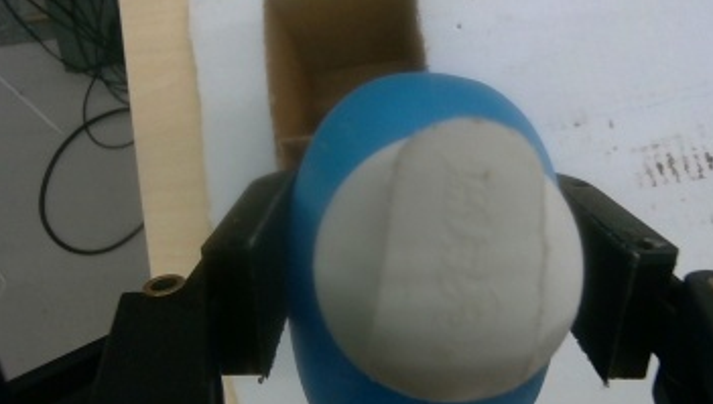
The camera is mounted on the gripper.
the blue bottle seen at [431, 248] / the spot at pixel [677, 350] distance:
0.045 m
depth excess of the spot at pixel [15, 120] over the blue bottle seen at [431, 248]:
1.177 m
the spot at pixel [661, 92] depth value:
0.400 m
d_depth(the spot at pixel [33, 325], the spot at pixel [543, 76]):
0.808 m
